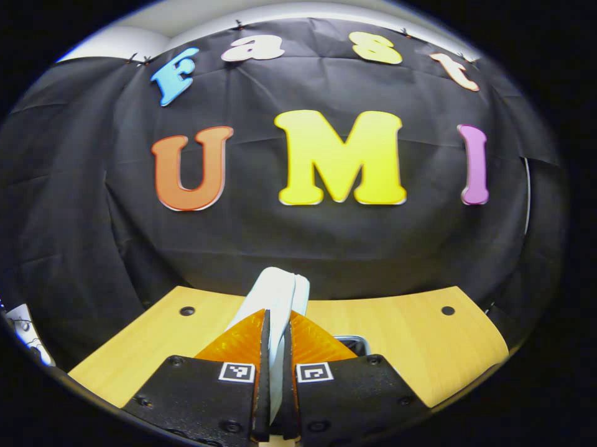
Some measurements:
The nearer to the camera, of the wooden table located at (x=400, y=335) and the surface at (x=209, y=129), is the wooden table located at (x=400, y=335).
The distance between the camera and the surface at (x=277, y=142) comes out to 47.4 centimeters.
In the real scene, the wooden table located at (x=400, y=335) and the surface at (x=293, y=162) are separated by 57.5 centimeters, point to point.
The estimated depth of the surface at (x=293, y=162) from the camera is 47.7 centimeters.
